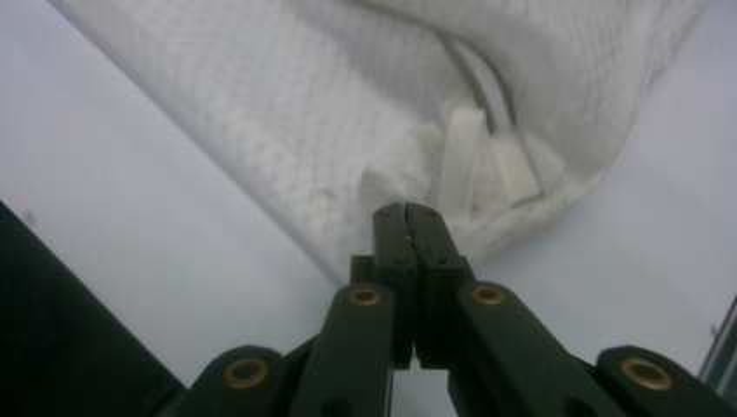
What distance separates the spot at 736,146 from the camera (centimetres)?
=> 18.4 centimetres.
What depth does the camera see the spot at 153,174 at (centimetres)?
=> 16.0 centimetres.
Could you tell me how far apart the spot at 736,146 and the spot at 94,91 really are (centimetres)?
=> 30.3 centimetres.
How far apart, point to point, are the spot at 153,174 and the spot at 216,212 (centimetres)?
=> 3.2 centimetres.
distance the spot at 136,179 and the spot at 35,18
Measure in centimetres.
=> 9.4 centimetres.
